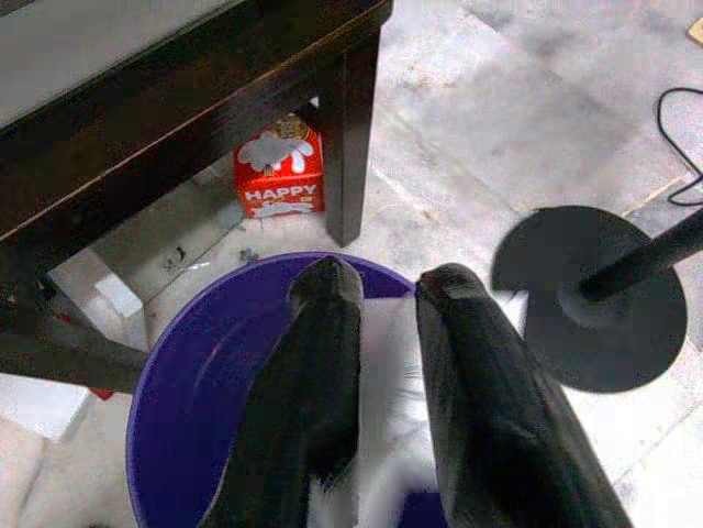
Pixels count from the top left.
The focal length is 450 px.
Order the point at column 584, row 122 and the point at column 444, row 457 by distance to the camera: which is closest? the point at column 444, row 457
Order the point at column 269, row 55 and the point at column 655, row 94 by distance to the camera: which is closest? the point at column 269, row 55
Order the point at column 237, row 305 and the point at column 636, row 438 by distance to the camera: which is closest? the point at column 237, row 305
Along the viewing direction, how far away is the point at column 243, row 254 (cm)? 69.6cm
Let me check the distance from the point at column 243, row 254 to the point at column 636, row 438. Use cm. 63.2cm
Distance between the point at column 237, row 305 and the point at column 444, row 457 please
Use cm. 36.3cm
